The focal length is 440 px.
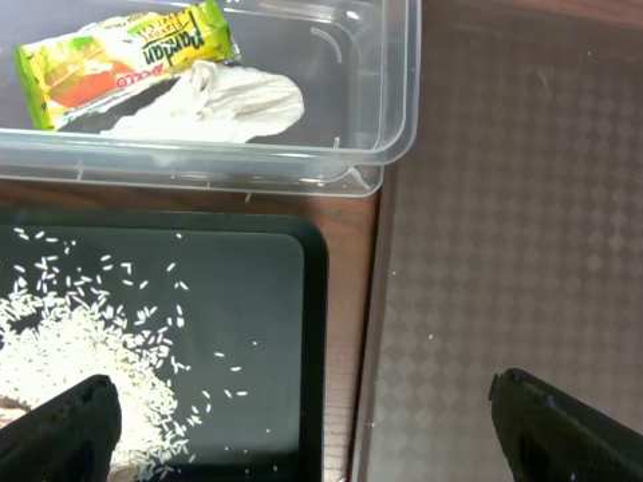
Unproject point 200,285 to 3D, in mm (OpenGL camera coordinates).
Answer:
(-82, -30, -291)

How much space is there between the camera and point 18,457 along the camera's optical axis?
0.065 m

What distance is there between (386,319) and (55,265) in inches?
8.89

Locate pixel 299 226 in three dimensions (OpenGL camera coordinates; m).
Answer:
(-0.016, 0.010, -0.301)

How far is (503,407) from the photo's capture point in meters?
0.089

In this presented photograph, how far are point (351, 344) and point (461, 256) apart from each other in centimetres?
10.3

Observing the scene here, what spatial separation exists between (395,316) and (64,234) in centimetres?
23.1

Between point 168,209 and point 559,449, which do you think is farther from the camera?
point 168,209

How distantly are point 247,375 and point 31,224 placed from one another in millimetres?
174

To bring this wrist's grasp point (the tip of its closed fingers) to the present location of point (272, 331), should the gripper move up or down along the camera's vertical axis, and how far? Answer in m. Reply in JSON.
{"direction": "down", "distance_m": 0.028}

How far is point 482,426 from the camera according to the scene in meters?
0.320

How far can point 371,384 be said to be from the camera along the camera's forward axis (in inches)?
12.08

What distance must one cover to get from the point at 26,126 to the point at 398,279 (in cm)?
27.2

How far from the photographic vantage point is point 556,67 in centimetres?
34.1

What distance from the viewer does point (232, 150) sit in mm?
229

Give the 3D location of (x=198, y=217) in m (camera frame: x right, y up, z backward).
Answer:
(-0.083, 0.016, -0.292)

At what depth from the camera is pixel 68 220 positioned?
0.278 meters

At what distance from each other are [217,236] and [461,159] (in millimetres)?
185

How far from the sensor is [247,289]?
29.6 centimetres

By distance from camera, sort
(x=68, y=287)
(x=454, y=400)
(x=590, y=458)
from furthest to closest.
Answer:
1. (x=454, y=400)
2. (x=68, y=287)
3. (x=590, y=458)

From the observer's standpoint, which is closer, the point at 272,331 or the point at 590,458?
the point at 590,458

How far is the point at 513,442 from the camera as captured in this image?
8.3 centimetres

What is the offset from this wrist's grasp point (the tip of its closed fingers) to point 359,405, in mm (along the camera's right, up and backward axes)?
(32, -81, -210)

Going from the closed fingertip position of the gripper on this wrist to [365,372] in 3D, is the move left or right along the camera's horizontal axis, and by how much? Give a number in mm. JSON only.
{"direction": "right", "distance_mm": 35}

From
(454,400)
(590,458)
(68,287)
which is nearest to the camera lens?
(590,458)

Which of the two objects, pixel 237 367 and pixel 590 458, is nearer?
pixel 590 458

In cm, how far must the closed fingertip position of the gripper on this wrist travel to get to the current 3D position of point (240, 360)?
20.9
